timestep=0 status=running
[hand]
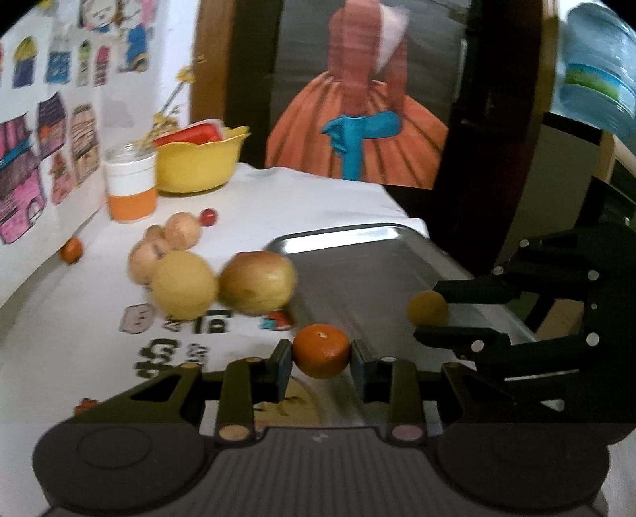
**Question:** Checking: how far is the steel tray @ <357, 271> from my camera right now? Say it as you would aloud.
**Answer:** Thirty-two centimetres.

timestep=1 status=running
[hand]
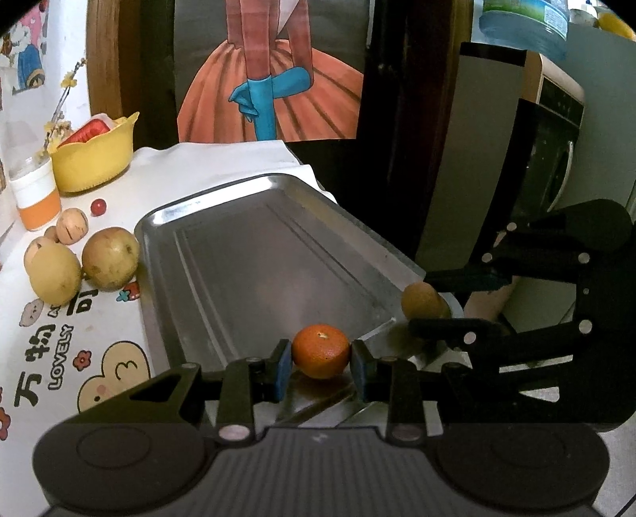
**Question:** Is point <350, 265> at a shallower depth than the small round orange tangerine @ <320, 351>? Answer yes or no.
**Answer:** No.

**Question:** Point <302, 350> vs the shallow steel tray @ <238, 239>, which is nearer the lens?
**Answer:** Point <302, 350>.

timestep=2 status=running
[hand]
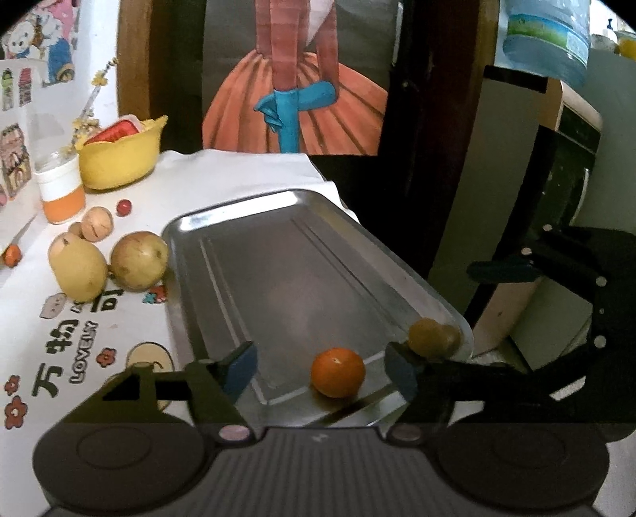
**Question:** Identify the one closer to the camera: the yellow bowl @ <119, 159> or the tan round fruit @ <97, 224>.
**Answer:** The tan round fruit.

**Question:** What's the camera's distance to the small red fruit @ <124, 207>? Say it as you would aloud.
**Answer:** Thirty-four centimetres.

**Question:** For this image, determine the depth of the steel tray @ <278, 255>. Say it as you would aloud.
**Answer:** Twenty-nine centimetres.

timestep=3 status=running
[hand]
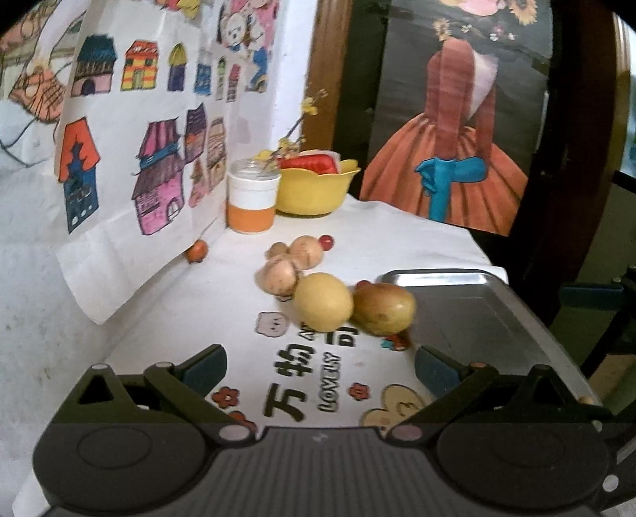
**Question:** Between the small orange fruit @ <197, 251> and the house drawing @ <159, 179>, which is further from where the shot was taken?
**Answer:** The small orange fruit.

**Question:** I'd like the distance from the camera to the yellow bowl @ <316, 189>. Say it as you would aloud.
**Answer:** Forty-nine centimetres.

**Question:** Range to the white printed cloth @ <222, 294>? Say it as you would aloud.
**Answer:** Thirty-two centimetres.

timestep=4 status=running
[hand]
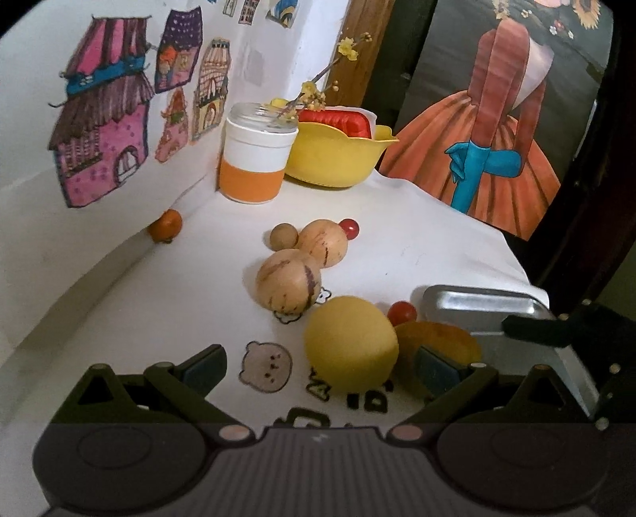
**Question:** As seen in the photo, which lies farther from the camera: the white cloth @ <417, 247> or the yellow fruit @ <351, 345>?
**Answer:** The white cloth.

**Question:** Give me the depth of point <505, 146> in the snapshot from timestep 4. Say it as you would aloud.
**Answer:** Sixty-six centimetres.

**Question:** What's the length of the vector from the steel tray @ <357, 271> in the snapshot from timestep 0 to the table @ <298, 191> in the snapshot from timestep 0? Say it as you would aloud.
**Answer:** Twenty-seven centimetres.

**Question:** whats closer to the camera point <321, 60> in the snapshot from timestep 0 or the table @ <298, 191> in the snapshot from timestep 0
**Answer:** The table @ <298, 191> in the snapshot from timestep 0.

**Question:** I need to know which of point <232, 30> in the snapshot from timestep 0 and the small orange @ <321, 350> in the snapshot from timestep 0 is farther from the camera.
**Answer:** Point <232, 30> in the snapshot from timestep 0.

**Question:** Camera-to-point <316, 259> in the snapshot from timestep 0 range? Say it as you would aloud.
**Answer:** Thirty-three centimetres.

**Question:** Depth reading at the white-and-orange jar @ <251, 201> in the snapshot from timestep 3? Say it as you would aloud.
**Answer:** Forty-two centimetres.

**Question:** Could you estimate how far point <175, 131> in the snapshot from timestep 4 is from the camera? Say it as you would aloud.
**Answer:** Nineteen centimetres.

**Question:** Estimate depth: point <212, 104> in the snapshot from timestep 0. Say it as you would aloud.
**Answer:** Fifty-two centimetres.

